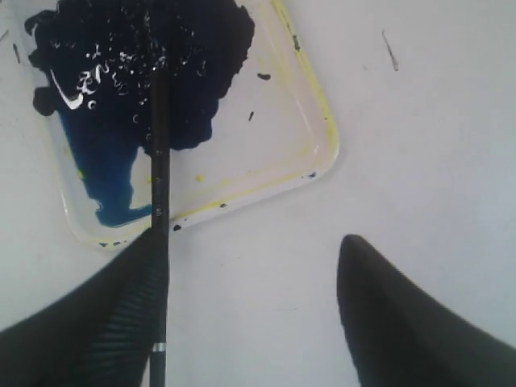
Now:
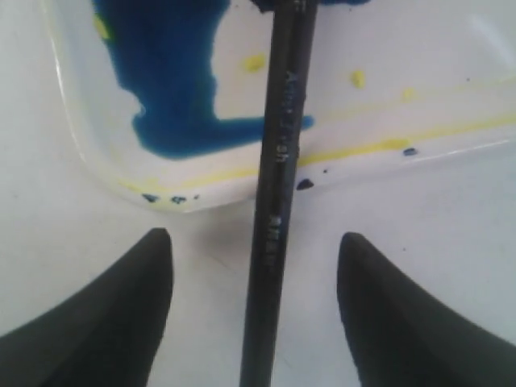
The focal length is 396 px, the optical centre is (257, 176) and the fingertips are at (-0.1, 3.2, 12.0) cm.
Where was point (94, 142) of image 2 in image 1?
[77, 224]
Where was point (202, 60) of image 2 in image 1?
[126, 180]
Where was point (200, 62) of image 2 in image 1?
[125, 181]
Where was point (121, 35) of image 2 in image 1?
[89, 175]
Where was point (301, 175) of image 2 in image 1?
[174, 223]
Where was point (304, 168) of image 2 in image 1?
[176, 220]
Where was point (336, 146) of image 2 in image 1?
[191, 208]
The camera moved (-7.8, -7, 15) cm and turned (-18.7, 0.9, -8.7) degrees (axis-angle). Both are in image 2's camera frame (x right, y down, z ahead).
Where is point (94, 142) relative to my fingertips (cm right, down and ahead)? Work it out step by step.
Match in image 1: (77, 224)
Lens distortion: small
Without the rotation = (77, 224) rotated by (18.7, -0.9, 8.7) degrees = (69, 64)
Parallax in y = 64 - 142 = -78 px
Pixels from centre = 64 - 176 = -112 px
Depth = (focal length * move down - pixels from centre * move ahead) / parallax = (396 * (-7) - (-112) * 15) / (-78) = (-2772 - (-1680)) / (-78) = -1092 / (-78) = 14.0 cm
Right of the camera = (x - centre x) * depth / focal length = (94 - 257) * 14.0 / 396 = -5.8 cm
Down from the camera = (y - centre y) * depth / focal length = (142 - 176) * 14.0 / 396 = -1.2 cm
Offset = (right, down, depth) - fingertips = (-5.8, -1.2, 14.0) - (-0.1, 3.2, 12.0) = (-5.7, -4.4, 2.0) cm
Between the fingers? no
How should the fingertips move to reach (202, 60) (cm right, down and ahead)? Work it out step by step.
Match in image 1: (126, 180)
Lens distortion: small
Without the rotation = (126, 180) rotated by (18.7, -0.9, 8.7) degrees = (122, 24)
Parallax in x = 122 - 202 = -80 px
Pixels from centre = 122 - 257 = -135 px
Depth = (focal length * move right - pixels from centre * move ahead) / parallax = (396 * (-7.8) - (-135) * 15) / (-80) = (-3088.8 - (-2025)) / (-80) = -1063.8 / (-80) = 13.3 cm
Right of the camera = (x - centre x) * depth / focal length = (202 - 257) * 13.3 / 396 = -1.8 cm
Down from the camera = (y - centre y) * depth / focal length = (60 - 176) * 13.3 / 396 = -3.9 cm
Offset = (right, down, depth) - fingertips = (-1.8, -3.9, 13.3) - (-0.1, 3.2, 12.0) = (-1.7, -7.1, 1.3) cm
Between the fingers? no
